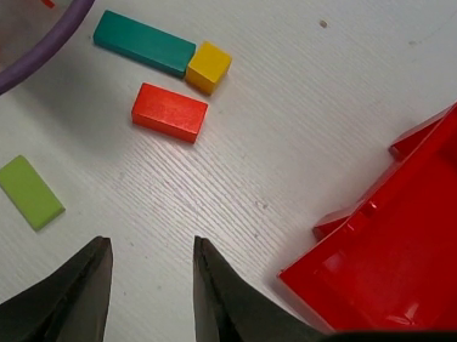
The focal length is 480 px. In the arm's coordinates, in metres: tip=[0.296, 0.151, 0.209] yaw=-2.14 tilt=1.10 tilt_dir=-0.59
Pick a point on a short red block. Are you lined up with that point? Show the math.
Short red block: pixel (169, 113)
Spot straight below the gripper: (151, 276)
Gap right in the image ≈ 0.010 m
Gap up in the image ≈ 0.113 m
Image right, in the arm's axes = (cos(yaw), sin(yaw)) = (cos(-2.14), sin(-2.14)) = (-0.539, -0.842)
Image up, in the arm's axes = (-sin(yaw), cos(yaw)) = (0.842, -0.539)
Move = gap right × image right + gap up × image up = 0.010 × (-0.539, -0.842) + 0.113 × (0.842, -0.539) = (0.090, -0.069) m
Target = tip + move = (0.296, 0.151) + (0.090, -0.069) = (0.386, 0.082) m
Distance to move = √(0.090² + (-0.069)²) = 0.113 m
Lined up (within 0.02 m)? 0.113 ≥ 0.02, so no
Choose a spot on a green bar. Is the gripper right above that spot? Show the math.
Green bar: pixel (120, 34)
Spot straight below the gripper: (151, 276)
Gap right in the image ≈ -0.027 m
Gap up in the image ≈ 0.180 m
Image right, in the arm's axes = (cos(yaw), sin(yaw)) = (cos(-2.14), sin(-2.14)) = (-0.539, -0.842)
Image up, in the arm's axes = (-sin(yaw), cos(yaw)) = (0.842, -0.539)
Move = gap right × image right + gap up × image up = -0.027 × (-0.539, -0.842) + 0.180 × (0.842, -0.539) = (0.166, -0.074) m
Target = tip + move = (0.296, 0.151) + (0.166, -0.074) = (0.462, 0.077) m
Distance to move = √(0.166² + (-0.074)²) = 0.182 m
Lined up (within 0.02 m)? 0.182 ≥ 0.02, so no
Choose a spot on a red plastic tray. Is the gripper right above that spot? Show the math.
Red plastic tray: pixel (447, 244)
Spot straight below the gripper: (151, 276)
Gap right in the image ≈ 0.219 m
Gap up in the image ≈ 0.026 m
Image right, in the arm's axes = (cos(yaw), sin(yaw)) = (cos(-2.14), sin(-2.14)) = (-0.539, -0.842)
Image up, in the arm's axes = (-sin(yaw), cos(yaw)) = (0.842, -0.539)
Move = gap right × image right + gap up × image up = 0.219 × (-0.539, -0.842) + 0.026 × (0.842, -0.539) = (-0.096, -0.198) m
Target = tip + move = (0.296, 0.151) + (-0.096, -0.198) = (0.200, -0.047) m
Distance to move = √((-0.096)² + (-0.198)²) = 0.220 m
Lined up (within 0.02 m)? 0.220 ≥ 0.02, so no
